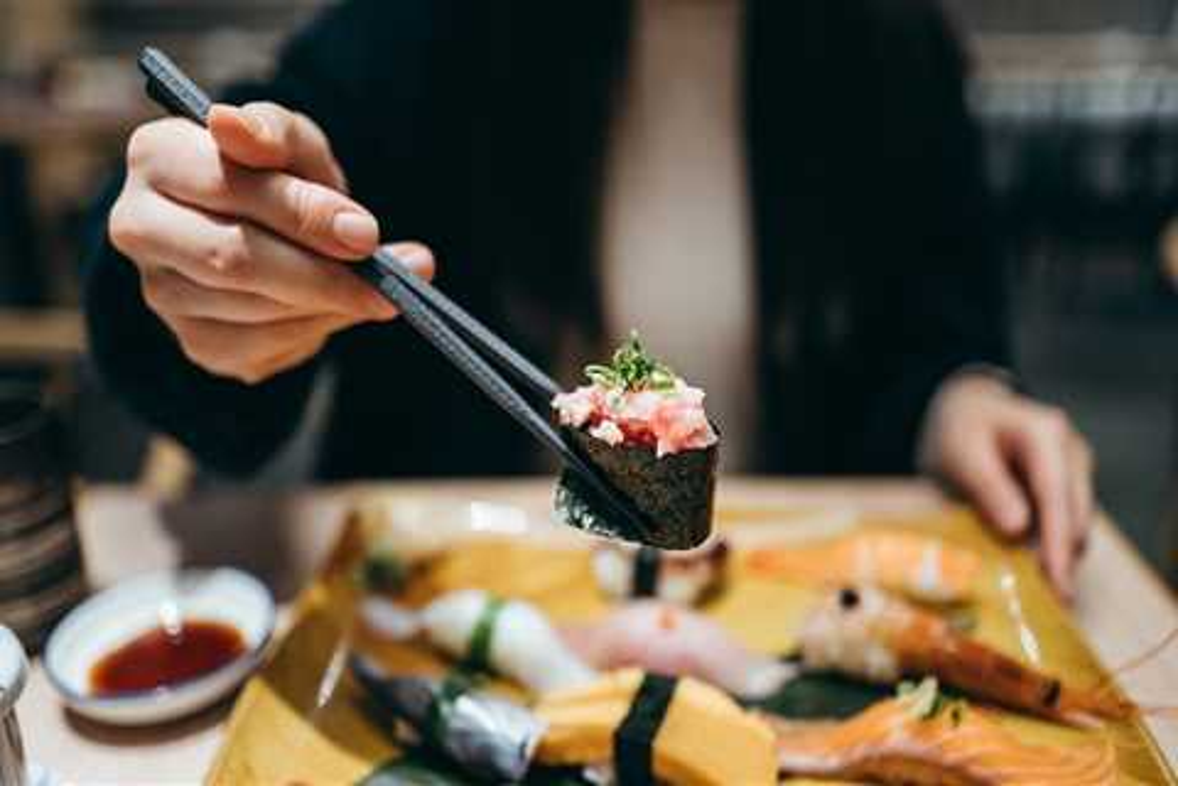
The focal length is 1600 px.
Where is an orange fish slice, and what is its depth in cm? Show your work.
Pixel: (877, 566)
Endpoints: (747, 558), (980, 571)
Span in pixels = √((980 − 747)² + (571 − 558)²) = 233 px
Physical span ≈ 8.1 cm
Depth = focal length × physical span ÷ span in pixels = 1600 × 8.1 ÷ 233 = 55.6 cm
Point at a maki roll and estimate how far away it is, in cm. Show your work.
Pixel: (641, 450)
Endpoints: (614, 352), (673, 548)
Span in pixels = √((673 − 614)² + (548 − 352)²) = 205 px
Physical span ≈ 5.5 cm
Depth = focal length × physical span ÷ span in pixels = 1600 × 5.5 ÷ 205 = 42.9 cm
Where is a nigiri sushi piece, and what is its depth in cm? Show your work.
Pixel: (938, 654)
Endpoints: (808, 617), (1132, 713)
Span in pixels = √((1132 − 808)² + (713 − 617)²) = 338 px
Physical span ≈ 10.5 cm
Depth = focal length × physical span ÷ span in pixels = 1600 × 10.5 ÷ 338 = 49.7 cm
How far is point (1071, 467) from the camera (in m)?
0.567
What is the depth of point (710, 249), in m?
0.720
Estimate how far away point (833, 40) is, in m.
0.689
